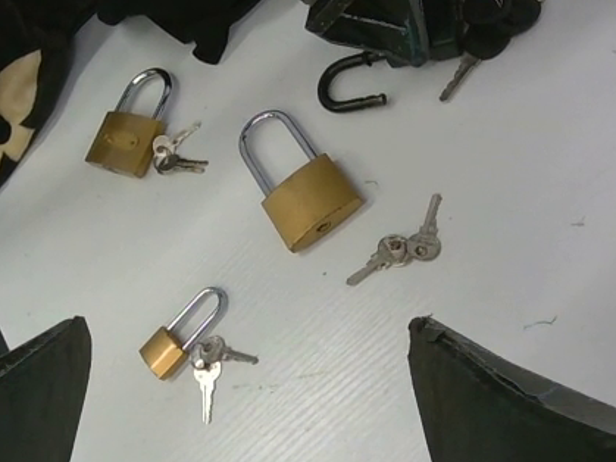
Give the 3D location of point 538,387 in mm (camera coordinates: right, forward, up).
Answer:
(39, 99, -27)

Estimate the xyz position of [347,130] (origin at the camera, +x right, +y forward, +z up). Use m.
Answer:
(0.027, 0.409, 0.070)

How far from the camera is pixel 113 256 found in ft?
1.500

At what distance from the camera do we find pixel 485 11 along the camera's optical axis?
37.4 centimetres

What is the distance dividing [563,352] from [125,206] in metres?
0.340

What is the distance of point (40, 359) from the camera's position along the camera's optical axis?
10.8 centimetres

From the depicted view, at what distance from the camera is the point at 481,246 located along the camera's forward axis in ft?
1.126

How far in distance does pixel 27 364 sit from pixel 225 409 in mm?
283

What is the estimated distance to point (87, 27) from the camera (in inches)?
22.87

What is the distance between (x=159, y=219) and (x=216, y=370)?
5.36 inches

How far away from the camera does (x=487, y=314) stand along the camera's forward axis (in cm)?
32.8

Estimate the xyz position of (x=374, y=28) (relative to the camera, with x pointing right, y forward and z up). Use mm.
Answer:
(40, 363, 123)

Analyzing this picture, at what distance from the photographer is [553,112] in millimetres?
356

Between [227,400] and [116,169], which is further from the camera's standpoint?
[116,169]

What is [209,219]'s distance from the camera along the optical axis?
43.0cm

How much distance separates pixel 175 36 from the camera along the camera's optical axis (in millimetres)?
512

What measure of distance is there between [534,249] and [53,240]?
388 mm

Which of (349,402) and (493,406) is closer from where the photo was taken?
(493,406)

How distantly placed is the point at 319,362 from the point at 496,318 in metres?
0.107

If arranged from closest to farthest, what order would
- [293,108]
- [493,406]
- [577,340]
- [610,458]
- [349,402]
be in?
[610,458] < [493,406] < [577,340] < [349,402] < [293,108]

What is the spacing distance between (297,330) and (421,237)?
97 millimetres

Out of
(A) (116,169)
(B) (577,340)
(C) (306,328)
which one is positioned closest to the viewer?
(B) (577,340)

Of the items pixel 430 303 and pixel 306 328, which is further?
pixel 306 328
